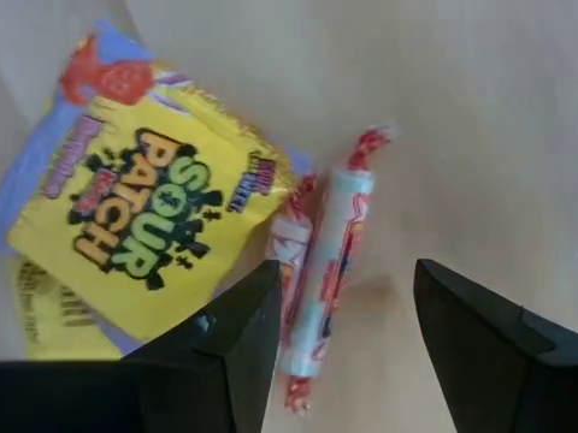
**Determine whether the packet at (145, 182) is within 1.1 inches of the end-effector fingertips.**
No

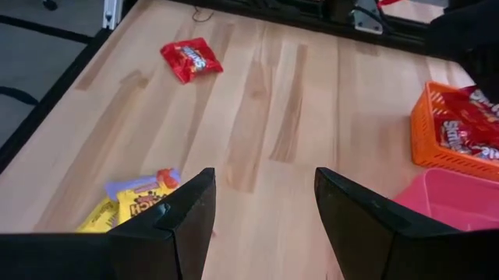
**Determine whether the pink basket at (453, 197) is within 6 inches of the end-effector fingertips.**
No

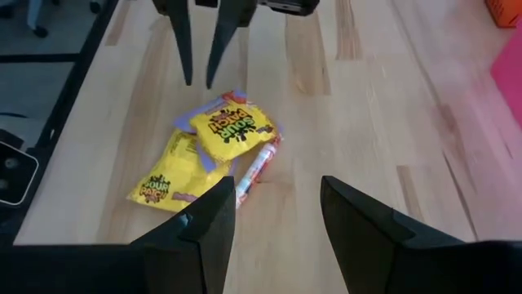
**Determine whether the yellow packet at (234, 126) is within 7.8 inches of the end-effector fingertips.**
Yes

